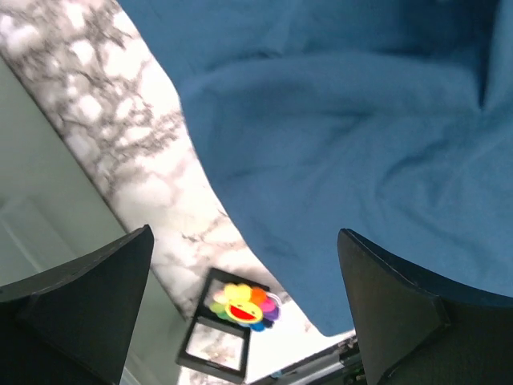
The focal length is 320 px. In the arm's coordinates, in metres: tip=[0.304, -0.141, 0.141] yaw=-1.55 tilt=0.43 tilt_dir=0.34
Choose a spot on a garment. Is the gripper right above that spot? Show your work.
Garment: at (358, 115)
Spot straight below the gripper: (272, 151)
Offset right in the image ≈ 0.066 m
Offset up in the image ≈ 0.032 m
Image right, in the arm's axes = (cos(yaw), sin(yaw)) = (cos(-1.55), sin(-1.55)) = (0.021, -1.000)
Image up, in the arm's axes = (-sin(yaw), cos(yaw)) = (1.000, 0.021)
Move = offset right · image right + offset up · image up = 0.066 · (0.021, -1.000) + 0.032 · (1.000, 0.021) = (0.033, -0.065) m
Goal = tip + move = (0.304, -0.141) + (0.033, -0.065) = (0.337, -0.206) m
Length of the move = √(0.033² + (-0.065)²) = 0.073 m
Lined up (within 0.02 m)? 0.073 ≥ 0.02, so no
